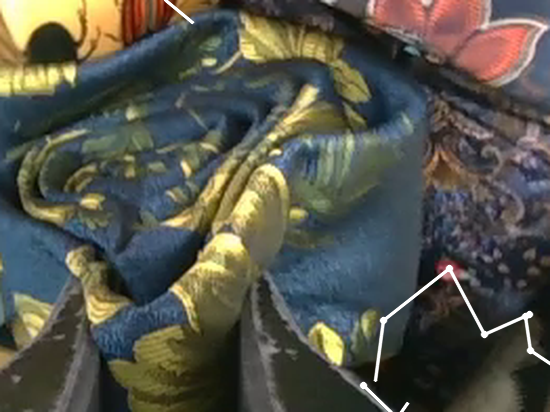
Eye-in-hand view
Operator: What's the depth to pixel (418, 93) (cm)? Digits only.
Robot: 14.0
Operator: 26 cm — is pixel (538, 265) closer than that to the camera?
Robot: yes
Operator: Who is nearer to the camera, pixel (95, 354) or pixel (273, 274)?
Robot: pixel (95, 354)
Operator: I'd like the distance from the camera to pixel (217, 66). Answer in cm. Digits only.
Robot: 14.6
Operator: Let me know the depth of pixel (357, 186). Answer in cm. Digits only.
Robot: 13.2
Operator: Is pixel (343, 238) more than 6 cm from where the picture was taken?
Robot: yes
